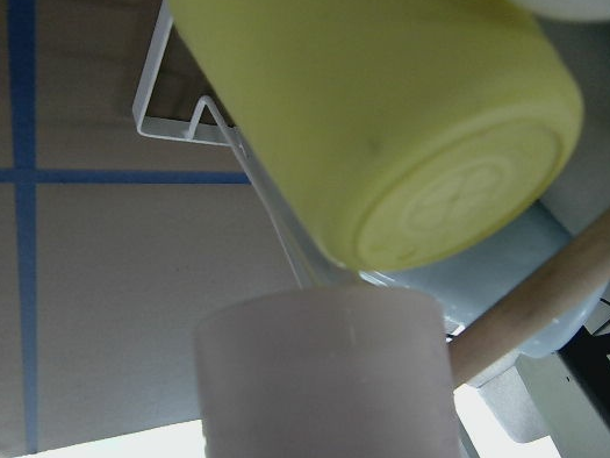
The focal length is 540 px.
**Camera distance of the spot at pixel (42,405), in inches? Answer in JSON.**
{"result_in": 18.2}

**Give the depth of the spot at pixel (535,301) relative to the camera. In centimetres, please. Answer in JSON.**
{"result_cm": 14.5}

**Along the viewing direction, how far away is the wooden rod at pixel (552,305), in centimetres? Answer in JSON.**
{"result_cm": 14.3}

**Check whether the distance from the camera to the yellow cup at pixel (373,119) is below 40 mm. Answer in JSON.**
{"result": false}

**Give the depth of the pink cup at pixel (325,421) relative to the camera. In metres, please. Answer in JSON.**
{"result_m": 0.105}

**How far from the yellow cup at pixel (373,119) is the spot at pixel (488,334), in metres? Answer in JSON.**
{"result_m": 0.093}

